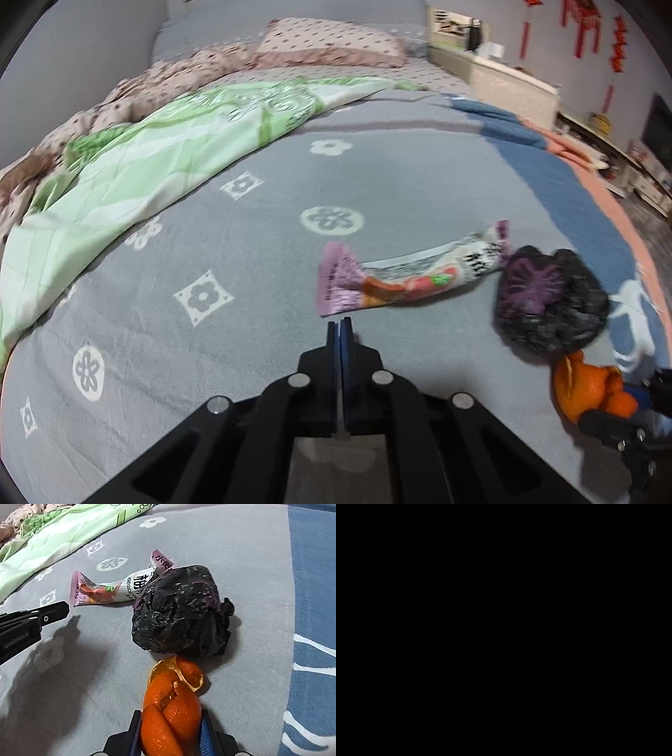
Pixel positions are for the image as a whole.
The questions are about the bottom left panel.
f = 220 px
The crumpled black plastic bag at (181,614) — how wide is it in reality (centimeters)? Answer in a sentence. In reality, the crumpled black plastic bag at (181,614) is 6 centimeters wide.
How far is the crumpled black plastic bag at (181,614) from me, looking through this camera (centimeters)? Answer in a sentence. The distance from the camera to the crumpled black plastic bag at (181,614) is 12 centimeters.
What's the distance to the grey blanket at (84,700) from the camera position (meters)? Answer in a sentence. The range from the camera to the grey blanket at (84,700) is 0.17 meters.
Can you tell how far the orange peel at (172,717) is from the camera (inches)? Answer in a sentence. The orange peel at (172,717) sits 4 inches from the camera.
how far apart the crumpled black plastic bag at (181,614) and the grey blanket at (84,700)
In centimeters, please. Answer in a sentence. A straight line from the crumpled black plastic bag at (181,614) to the grey blanket at (84,700) would be 11 centimeters long.
